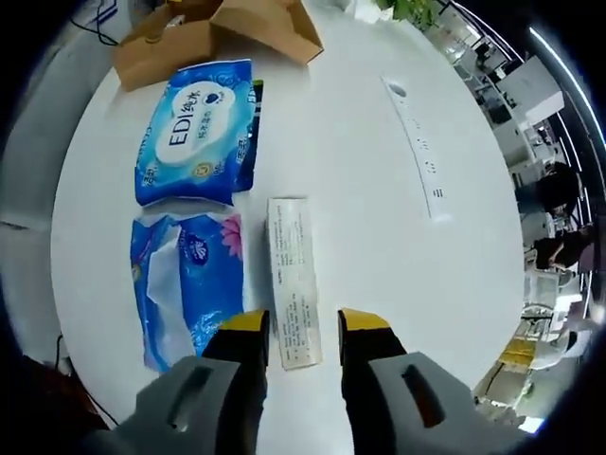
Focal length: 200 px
Query: Length of the straight line joining the torn blue soft tissue pack at x=184, y=284 and the long white printed carton at x=291, y=282? A rough figure will do. Answer in a sentence.
Result: Taking depth into account, the torn blue soft tissue pack at x=184, y=284 and the long white printed carton at x=291, y=282 are 0.07 m apart.
Query: Measured side to side, is the long white printed carton at x=291, y=282 larger than 0.058 m?
Result: No
Query: Can you tell how far the long white printed carton at x=291, y=282 is from the camera? A rough figure will do. Answer in a sentence.
Result: Along the camera's viewing axis, the long white printed carton at x=291, y=282 is 0.12 m out.
